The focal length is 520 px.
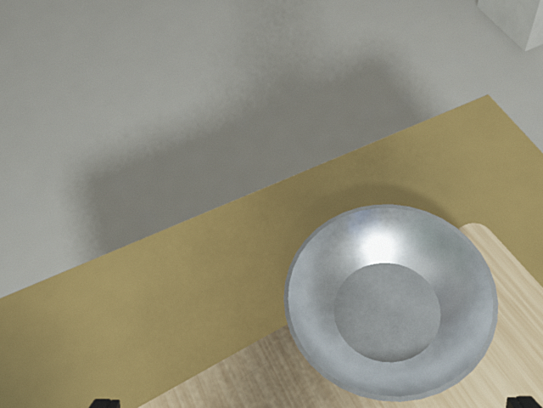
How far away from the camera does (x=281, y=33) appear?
156.9cm

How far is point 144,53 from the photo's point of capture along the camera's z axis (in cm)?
163.0

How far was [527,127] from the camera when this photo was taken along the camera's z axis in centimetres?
123.2

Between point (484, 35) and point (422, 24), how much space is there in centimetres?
17.6

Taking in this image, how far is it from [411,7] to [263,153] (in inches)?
26.13

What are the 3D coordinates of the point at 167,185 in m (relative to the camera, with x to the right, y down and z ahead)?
(-0.266, -0.047, 1.325)

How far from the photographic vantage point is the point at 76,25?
5.814 feet

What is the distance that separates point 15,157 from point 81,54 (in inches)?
16.63

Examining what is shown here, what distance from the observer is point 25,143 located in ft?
4.92

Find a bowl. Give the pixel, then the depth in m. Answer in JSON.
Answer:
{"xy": [390, 303], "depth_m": 0.362}

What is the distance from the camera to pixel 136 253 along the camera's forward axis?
16.77 inches

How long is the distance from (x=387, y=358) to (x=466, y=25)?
1350 mm

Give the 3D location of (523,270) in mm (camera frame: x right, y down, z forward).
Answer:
(177, 47, 362)

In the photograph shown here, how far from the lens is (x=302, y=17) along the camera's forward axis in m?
1.59

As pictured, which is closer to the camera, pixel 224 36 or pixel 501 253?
pixel 501 253

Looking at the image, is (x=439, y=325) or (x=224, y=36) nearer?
(x=439, y=325)

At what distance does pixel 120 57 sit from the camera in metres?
1.64

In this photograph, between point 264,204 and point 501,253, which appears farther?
point 264,204
